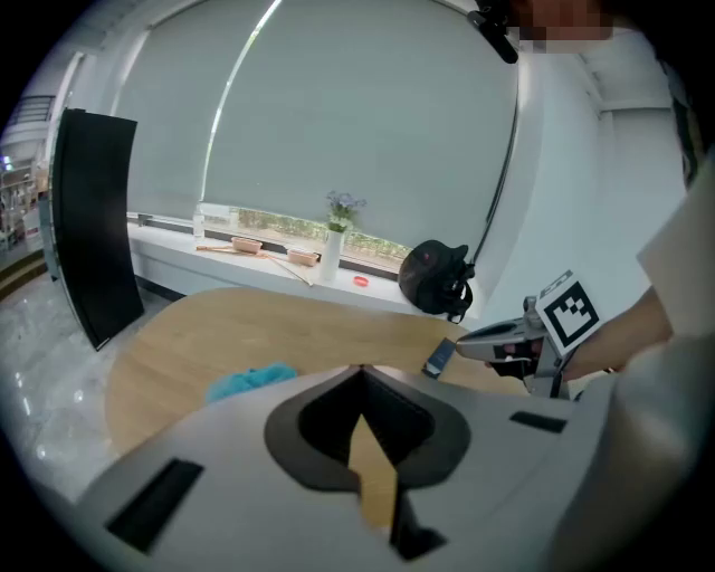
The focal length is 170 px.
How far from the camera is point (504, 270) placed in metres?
0.768

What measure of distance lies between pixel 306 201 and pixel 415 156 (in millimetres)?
612

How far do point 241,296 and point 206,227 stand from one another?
935 mm

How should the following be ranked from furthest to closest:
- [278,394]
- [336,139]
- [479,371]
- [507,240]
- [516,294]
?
[516,294] → [507,240] → [336,139] → [479,371] → [278,394]

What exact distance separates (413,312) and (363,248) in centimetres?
50.2

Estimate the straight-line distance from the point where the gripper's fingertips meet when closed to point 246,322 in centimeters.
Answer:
34.5

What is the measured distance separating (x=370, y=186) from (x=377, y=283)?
0.528 metres

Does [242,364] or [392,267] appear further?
[392,267]

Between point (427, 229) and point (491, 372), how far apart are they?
775 millimetres

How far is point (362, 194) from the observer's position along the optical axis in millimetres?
805

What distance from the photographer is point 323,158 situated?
0.711 m

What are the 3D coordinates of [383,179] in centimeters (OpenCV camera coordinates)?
(12.5, -54.1, 77.7)

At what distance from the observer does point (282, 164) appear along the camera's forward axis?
27.68 inches

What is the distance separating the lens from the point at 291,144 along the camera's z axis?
2.181 feet

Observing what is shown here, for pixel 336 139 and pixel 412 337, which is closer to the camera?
pixel 412 337

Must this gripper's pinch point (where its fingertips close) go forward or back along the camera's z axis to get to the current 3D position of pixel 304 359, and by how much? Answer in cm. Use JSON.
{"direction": "forward", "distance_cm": 18.9}

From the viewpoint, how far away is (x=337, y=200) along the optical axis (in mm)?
677

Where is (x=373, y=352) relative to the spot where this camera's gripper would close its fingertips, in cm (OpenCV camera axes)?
(2.5, 10.1, 25.6)

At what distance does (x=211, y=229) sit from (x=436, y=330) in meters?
1.381

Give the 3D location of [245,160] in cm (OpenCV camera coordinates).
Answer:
(-60.1, -65.7, 66.7)

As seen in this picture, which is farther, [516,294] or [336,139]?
[516,294]

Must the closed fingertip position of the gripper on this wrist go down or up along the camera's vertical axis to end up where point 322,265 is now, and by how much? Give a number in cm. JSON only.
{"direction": "up", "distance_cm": 14.9}

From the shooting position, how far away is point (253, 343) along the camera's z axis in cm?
28.9

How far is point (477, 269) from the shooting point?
3.196 feet

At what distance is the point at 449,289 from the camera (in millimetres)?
709

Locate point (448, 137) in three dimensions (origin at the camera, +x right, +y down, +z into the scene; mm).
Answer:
(488, -804, 682)

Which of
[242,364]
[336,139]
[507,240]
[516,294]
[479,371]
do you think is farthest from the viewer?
[516,294]
